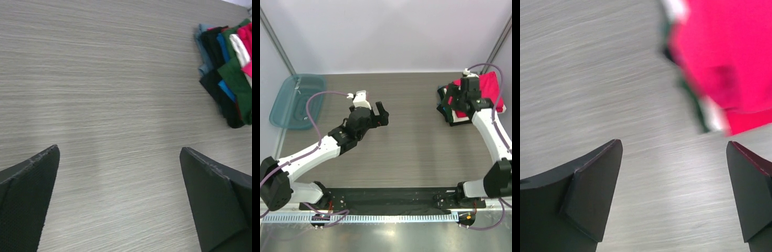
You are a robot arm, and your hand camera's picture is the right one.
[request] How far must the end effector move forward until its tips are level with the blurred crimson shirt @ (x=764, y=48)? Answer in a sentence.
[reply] Projected onto the approach axis, the distance from the fingertips to the blurred crimson shirt @ (x=764, y=48) comes to 9.5cm.
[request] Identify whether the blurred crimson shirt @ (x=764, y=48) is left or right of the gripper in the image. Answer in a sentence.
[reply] With the gripper as reference, the blurred crimson shirt @ (x=764, y=48) sits to the right.
